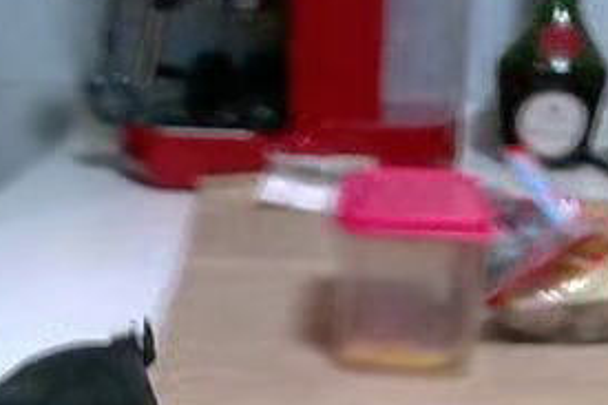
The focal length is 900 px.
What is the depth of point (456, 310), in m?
0.364
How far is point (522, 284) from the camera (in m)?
0.392
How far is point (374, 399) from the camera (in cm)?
34.8
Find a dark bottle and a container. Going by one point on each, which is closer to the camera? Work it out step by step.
Dark bottle: at (549, 67), depth ≈ 75.6 cm
Container: at (416, 226), depth ≈ 35.1 cm
Compare the depths: 35.1 < 75.6
Answer: container
